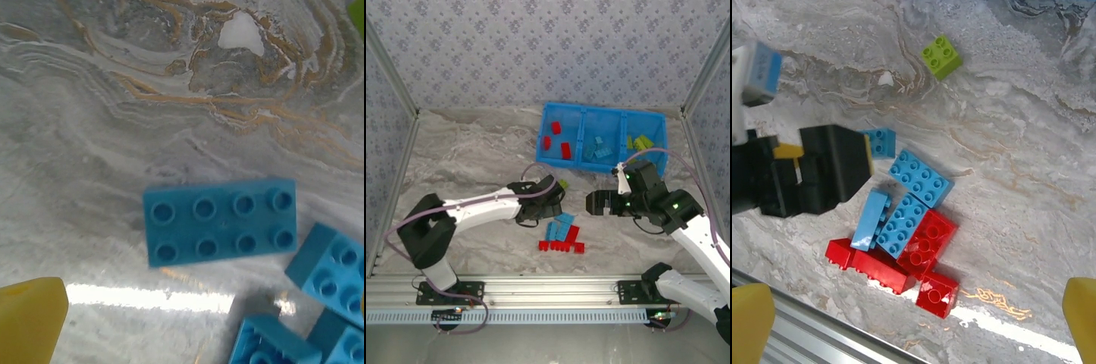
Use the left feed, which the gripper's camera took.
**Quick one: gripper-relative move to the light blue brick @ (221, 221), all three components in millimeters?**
Right by 3 millimeters, up by 5 millimeters, forward by 34 millimeters.

